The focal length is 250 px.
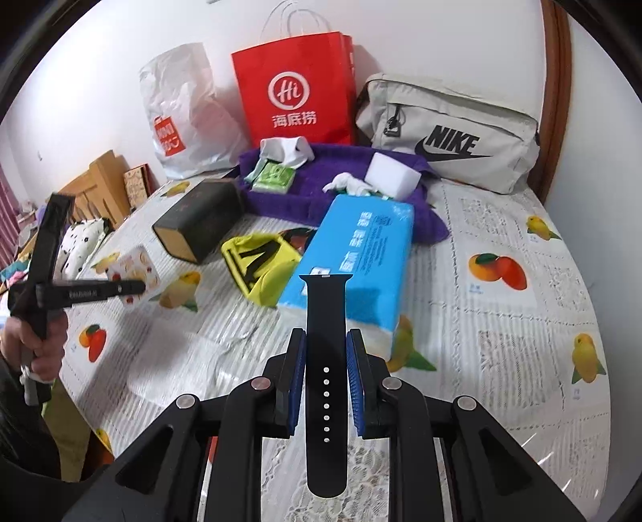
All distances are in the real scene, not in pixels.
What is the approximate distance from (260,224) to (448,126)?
352 millimetres

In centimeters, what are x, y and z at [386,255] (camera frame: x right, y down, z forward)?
(4.9, -1.4, 19.6)

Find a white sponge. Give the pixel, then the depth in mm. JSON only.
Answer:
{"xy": [392, 170], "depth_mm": 307}

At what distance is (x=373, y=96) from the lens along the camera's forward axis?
0.37 metres

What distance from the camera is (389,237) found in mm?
210

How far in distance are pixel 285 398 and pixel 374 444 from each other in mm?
128

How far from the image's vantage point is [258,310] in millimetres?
244

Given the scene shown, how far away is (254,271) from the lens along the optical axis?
10.04 inches

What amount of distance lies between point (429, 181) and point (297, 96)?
0.993 feet

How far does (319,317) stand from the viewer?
114mm

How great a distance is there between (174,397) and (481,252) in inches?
14.86

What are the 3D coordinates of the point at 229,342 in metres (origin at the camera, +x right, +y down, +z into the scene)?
(-0.093, 0.067, 0.219)

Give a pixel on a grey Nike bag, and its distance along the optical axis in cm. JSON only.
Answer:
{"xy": [450, 133], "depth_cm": 33.5}

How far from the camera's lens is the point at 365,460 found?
5.52 inches

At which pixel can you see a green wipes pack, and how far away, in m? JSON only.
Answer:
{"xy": [274, 176], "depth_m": 0.367}

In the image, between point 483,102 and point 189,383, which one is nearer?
point 189,383

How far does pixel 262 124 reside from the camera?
460mm

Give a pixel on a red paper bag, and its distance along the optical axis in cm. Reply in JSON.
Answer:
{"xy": [297, 89], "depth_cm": 38.4}

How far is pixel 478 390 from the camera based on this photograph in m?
0.16

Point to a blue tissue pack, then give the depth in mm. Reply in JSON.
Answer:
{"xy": [357, 249], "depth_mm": 203}

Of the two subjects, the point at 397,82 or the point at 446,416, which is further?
the point at 397,82

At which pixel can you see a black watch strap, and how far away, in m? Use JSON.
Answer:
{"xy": [326, 320], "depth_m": 0.114}

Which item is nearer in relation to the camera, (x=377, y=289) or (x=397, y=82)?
(x=377, y=289)
